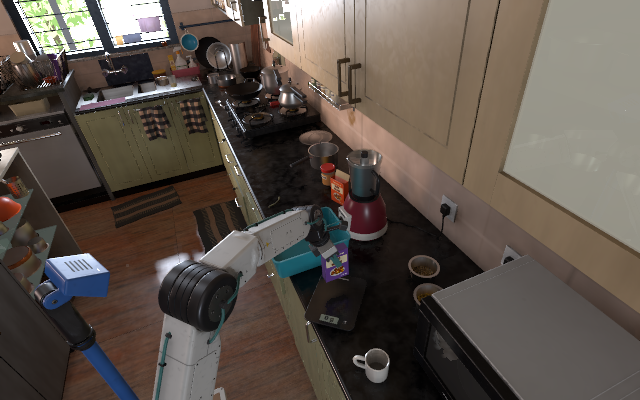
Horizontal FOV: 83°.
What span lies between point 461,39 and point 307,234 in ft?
1.920

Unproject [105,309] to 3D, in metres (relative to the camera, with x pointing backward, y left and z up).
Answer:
(-2.424, 1.441, -0.736)

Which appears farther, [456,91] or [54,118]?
[54,118]

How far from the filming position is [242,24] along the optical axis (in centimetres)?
244.1

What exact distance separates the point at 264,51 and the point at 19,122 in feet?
6.877

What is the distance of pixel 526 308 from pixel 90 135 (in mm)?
3430

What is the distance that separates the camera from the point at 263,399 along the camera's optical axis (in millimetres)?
1880

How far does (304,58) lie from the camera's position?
148.4 centimetres

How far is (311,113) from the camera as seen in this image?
7.891 ft

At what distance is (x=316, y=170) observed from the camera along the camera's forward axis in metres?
1.963

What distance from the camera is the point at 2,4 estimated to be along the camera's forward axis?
114.20 inches

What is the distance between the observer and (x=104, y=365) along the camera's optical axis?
2.714ft

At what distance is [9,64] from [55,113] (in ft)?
1.655

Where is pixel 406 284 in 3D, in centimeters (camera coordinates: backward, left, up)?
(-129.2, -31.0, -30.3)

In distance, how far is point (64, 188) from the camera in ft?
10.695

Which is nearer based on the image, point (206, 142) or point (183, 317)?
point (183, 317)

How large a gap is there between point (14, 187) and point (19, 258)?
438mm

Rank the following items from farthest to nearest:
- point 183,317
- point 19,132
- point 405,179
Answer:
point 19,132 > point 405,179 > point 183,317

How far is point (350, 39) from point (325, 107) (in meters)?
1.279

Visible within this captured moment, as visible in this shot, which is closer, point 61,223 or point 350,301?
point 350,301

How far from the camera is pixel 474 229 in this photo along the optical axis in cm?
130.2

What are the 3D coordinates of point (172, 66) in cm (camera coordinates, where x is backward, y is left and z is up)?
(-351.2, 143.6, 130.0)

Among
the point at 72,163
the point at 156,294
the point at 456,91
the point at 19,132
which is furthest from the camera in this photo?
the point at 72,163
